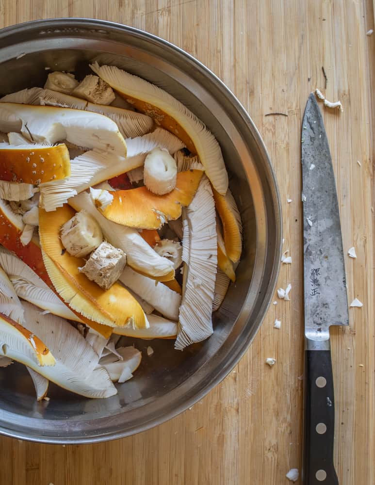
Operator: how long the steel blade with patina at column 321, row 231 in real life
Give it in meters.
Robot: Roughly 0.161 meters.
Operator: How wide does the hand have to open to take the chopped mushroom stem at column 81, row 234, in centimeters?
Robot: Something like 2.6 centimeters.
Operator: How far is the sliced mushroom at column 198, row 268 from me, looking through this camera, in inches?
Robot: The camera is 14.2 inches from the sliced mushroom at column 198, row 268.
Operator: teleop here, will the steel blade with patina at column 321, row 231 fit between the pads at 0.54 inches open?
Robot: No.
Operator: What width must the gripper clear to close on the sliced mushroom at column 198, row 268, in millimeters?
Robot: It's about 19 millimeters across.
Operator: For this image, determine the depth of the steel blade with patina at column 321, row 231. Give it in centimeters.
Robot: Close to 37.9 centimeters.
